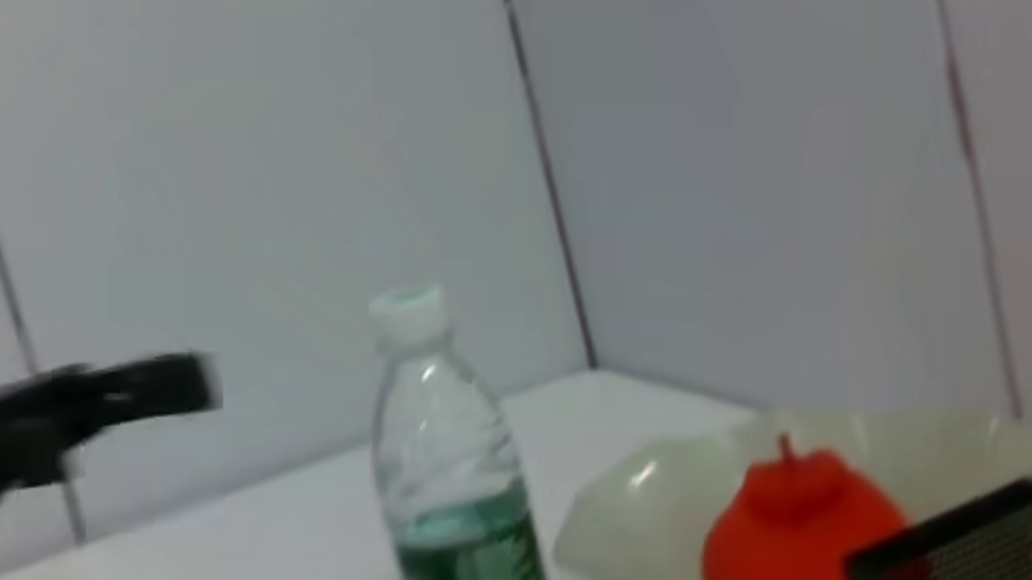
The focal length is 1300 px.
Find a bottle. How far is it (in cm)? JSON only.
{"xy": [449, 471], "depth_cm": 50.5}
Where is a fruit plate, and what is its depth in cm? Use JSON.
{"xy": [634, 533], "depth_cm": 59.0}
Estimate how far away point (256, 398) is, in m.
0.914
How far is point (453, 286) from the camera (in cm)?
95.8
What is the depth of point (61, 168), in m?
0.856
